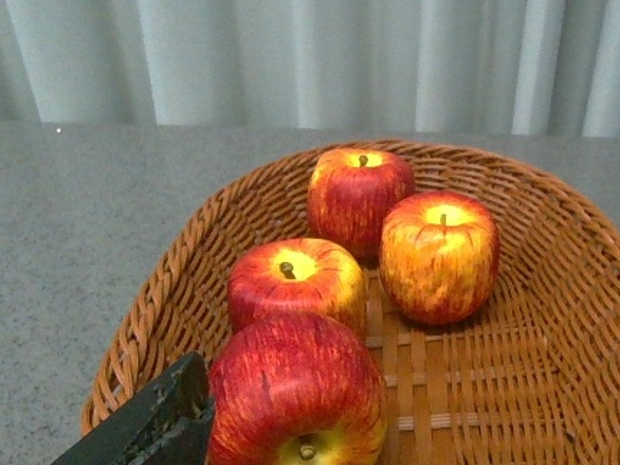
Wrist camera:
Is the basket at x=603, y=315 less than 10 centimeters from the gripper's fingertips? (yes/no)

no

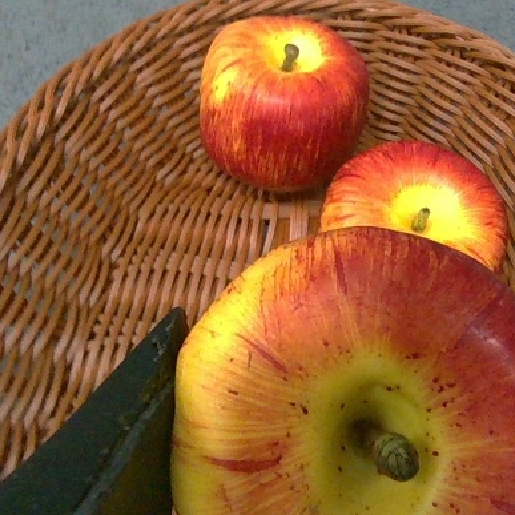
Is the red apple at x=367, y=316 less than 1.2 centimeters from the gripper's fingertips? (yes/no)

no

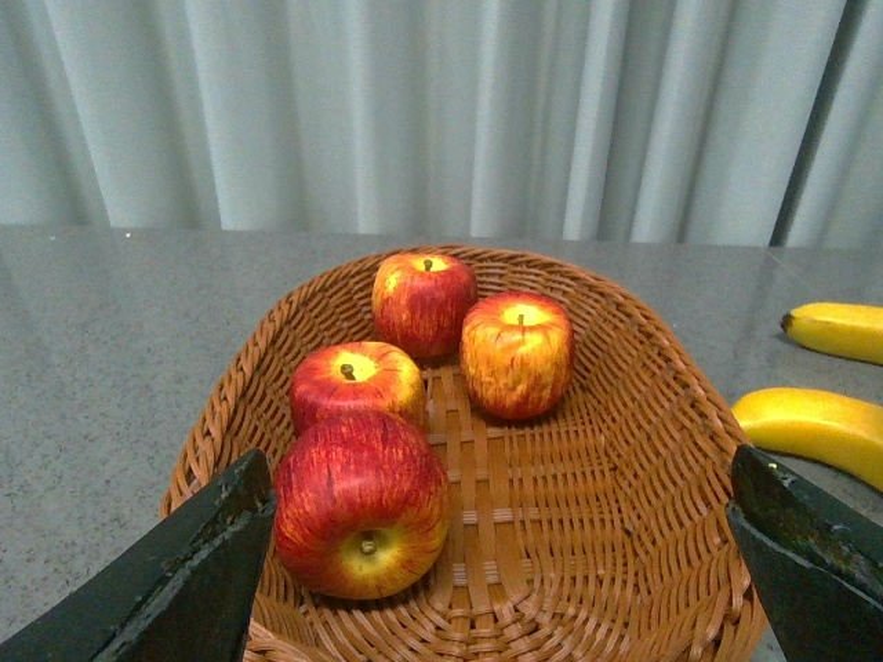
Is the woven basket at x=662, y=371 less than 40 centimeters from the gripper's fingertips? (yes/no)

yes

